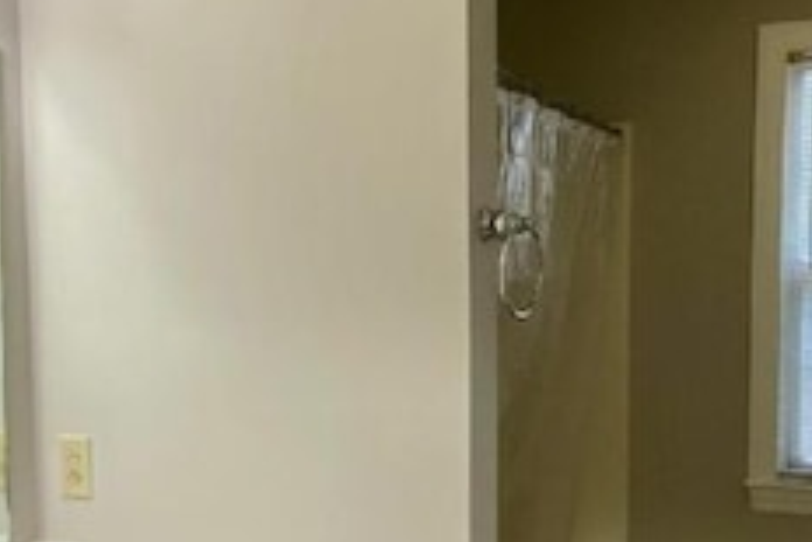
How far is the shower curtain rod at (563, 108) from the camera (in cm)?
231.3
